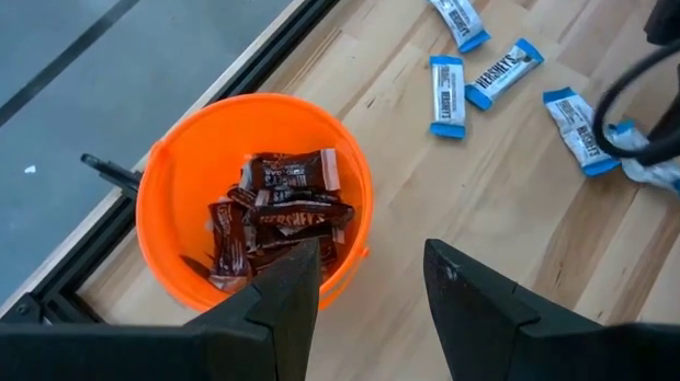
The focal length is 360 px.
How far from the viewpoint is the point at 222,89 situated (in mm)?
362

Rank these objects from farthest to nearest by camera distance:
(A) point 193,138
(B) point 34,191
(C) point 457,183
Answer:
1. (B) point 34,191
2. (C) point 457,183
3. (A) point 193,138

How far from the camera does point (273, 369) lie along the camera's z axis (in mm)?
56

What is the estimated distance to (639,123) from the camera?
34.4cm

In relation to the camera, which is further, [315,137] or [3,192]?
[3,192]

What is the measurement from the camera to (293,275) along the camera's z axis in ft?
0.256

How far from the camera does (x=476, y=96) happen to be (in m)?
0.354

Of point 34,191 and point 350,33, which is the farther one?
point 34,191

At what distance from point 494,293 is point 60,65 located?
1949 mm

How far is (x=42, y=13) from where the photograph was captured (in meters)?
1.596

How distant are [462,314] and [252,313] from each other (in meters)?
0.046

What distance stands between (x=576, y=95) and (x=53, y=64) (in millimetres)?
1903

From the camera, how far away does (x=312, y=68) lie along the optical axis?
1.265 feet

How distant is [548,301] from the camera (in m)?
0.067

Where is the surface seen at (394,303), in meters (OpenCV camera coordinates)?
(0.047, 0.098, 0.305)

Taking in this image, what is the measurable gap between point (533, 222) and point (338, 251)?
182 millimetres

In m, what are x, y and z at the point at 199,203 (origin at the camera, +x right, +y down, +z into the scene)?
(-0.112, 0.010, 0.282)

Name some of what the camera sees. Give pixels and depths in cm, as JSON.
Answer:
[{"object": "orange cup", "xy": [255, 219], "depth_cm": 24.4}]
